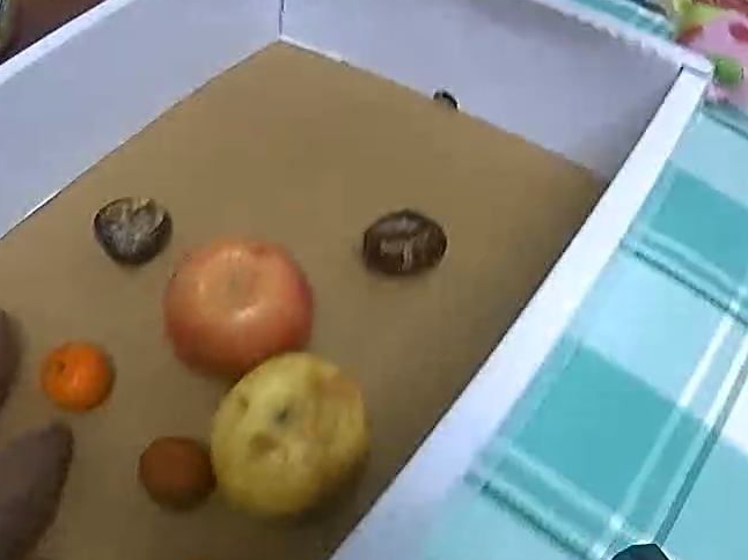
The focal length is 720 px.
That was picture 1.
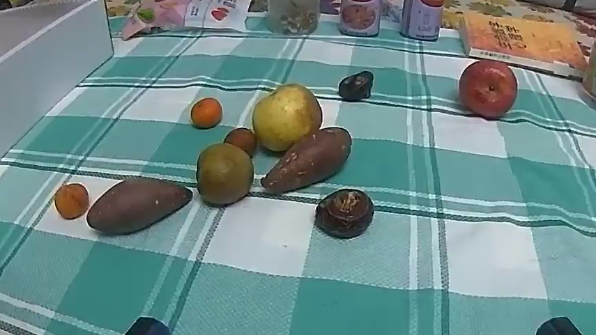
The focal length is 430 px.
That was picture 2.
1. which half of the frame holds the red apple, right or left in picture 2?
right
